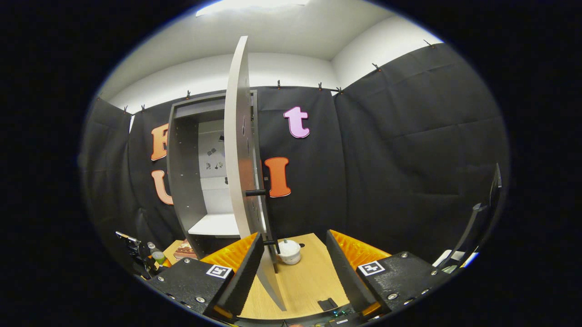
[request] Let me know the depth of the open cabinet door located at (238,159). Give it in cm. Digits only.
[reply] 15.2
[request] Say the depth of the surface at (209,136). Give it in cm. Digits only.
[reply] 66.0
[request] quick q: the surface at (302,274) under 20 centimeters from the cam?
[reply] No
[request] How far into the scene is the surface at (407,180), counting from the camera, in cm? Digits only.
[reply] 57.8
[request] I need to know which of the surface at (377,105) and the surface at (189,133) is farther from the camera.
[reply] surface at (377,105)
[request] Where along the depth axis is the surface at (321,129), counting from the camera, in cm? Digits only.
[reply] 89.7
[request] At what distance from the camera does the surface at (338,187) appear, in cm? Digits only.
[reply] 94.6
